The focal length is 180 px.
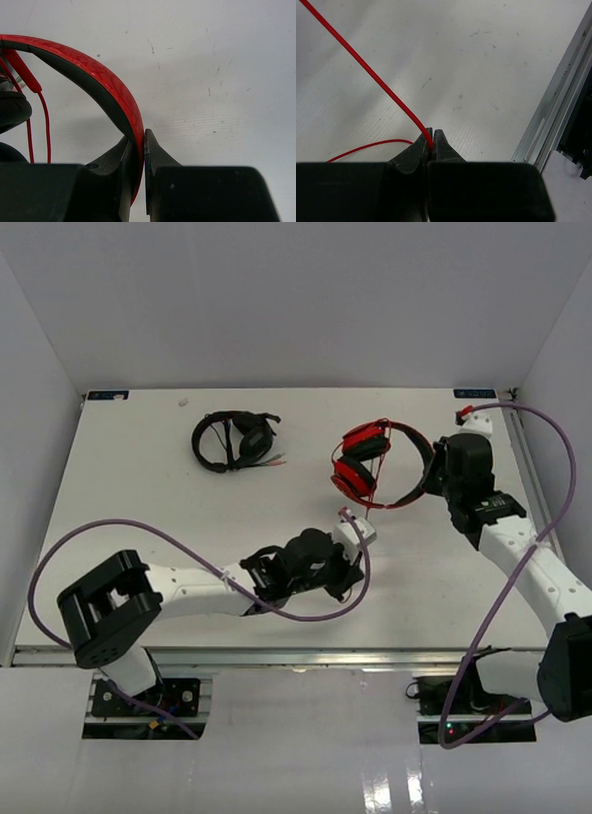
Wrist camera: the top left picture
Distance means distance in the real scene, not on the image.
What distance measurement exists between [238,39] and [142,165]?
305 millimetres

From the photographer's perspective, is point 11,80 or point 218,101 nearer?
point 11,80

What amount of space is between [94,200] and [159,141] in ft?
0.891

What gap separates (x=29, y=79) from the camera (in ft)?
0.470

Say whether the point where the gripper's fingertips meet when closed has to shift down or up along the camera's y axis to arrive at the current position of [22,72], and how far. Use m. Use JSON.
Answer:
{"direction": "up", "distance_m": 0.049}

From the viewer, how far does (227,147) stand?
0.958ft

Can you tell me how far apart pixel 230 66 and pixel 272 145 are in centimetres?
14.6

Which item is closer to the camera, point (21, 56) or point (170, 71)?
point (170, 71)

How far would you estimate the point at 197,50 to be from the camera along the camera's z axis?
328 millimetres

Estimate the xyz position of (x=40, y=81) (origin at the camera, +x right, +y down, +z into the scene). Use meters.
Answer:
(-0.232, -0.070, 0.387)

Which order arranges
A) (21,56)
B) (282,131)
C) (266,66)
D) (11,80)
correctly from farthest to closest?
(21,56) → (266,66) → (282,131) → (11,80)

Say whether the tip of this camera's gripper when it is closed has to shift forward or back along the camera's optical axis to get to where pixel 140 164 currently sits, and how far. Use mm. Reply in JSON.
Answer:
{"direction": "back", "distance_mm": 30}

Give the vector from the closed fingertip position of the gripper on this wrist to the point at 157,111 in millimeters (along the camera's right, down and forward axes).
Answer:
(23, -20, 175)

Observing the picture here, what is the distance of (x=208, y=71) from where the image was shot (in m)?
0.319

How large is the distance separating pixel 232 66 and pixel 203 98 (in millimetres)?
76

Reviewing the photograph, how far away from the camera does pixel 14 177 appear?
0.032 m

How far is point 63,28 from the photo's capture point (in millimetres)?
398

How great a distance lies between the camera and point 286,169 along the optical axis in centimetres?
27.0

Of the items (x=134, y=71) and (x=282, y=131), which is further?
(x=134, y=71)

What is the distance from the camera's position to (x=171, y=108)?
0.321m

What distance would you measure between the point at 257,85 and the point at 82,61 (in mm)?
294

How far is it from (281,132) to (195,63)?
0.178m

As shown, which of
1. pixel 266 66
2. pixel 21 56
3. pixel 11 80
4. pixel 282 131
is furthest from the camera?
pixel 21 56

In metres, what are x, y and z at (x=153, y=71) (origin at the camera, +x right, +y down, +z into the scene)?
(0.011, -0.078, 0.339)

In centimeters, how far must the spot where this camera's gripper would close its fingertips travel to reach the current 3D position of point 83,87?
6.1

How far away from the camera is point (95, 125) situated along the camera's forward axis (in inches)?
13.58

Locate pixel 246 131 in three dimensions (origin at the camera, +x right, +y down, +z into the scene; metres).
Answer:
(0.158, 0.029, 0.290)
